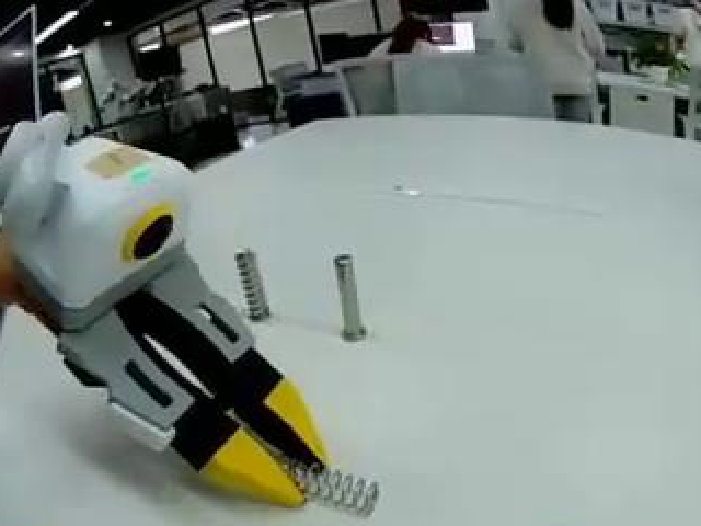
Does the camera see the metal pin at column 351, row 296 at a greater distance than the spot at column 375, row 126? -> no
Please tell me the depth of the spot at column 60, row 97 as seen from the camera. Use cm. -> 511.4 centimeters
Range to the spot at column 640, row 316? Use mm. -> 296 millimeters
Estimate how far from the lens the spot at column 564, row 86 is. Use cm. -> 218.1 centimeters
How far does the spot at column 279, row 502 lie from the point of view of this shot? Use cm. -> 19.7 centimeters
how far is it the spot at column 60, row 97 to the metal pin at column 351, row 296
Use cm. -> 658.3 centimeters
